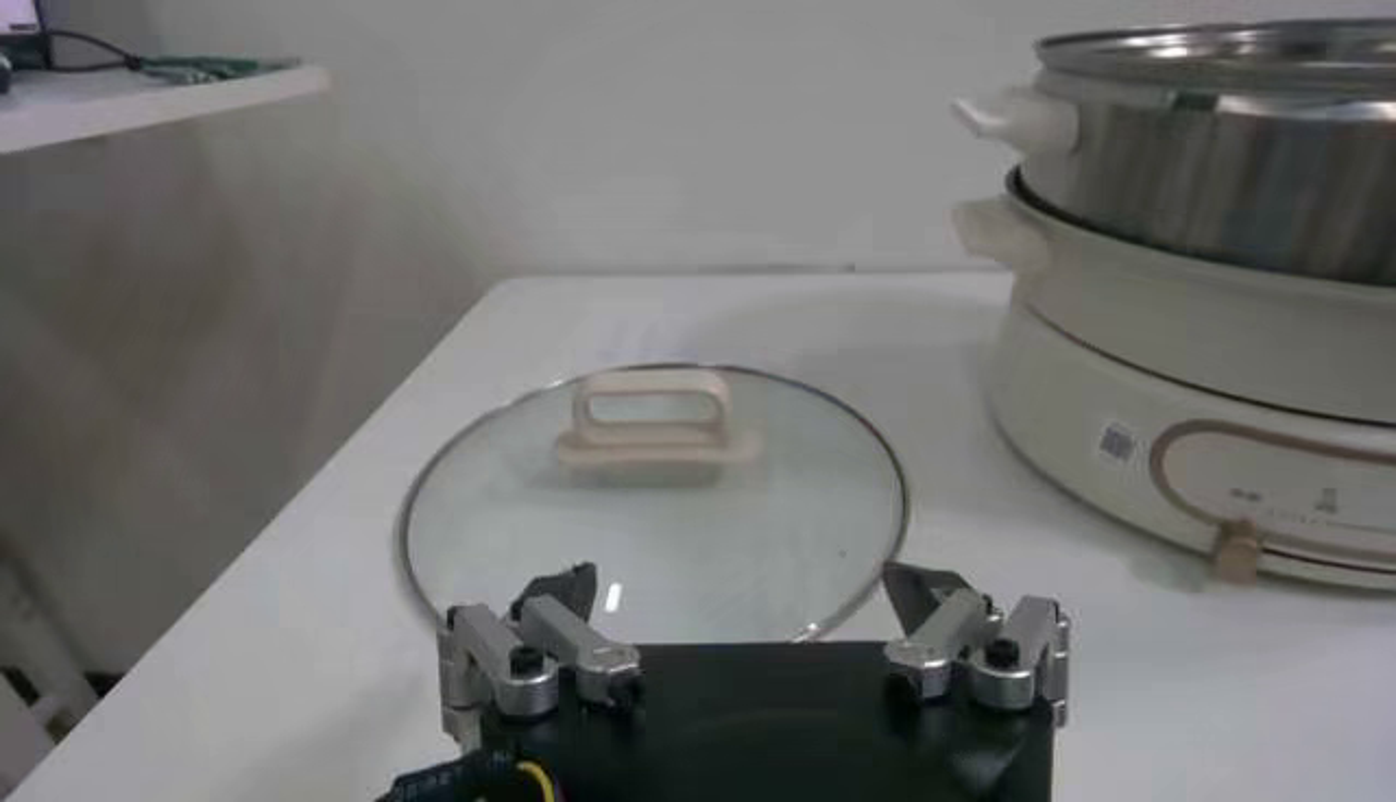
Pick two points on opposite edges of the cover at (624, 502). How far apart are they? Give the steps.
True size ~ 28.9 cm
Edge pixels: (402, 502), (910, 502)
Apparent size = 910 - 402 = 508 px
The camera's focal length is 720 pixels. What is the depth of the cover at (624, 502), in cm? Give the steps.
Distance from the camera = focal length * true size / apparent size = 720 * 28.9 / 508 = 41.0 cm
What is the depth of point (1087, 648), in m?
0.309
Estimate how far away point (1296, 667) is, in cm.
29.6
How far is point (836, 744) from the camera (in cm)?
13.4
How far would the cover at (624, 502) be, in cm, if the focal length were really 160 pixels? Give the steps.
Distance from the camera = focal length * true size / apparent size = 160 * 28.9 / 508 = 9.1 cm
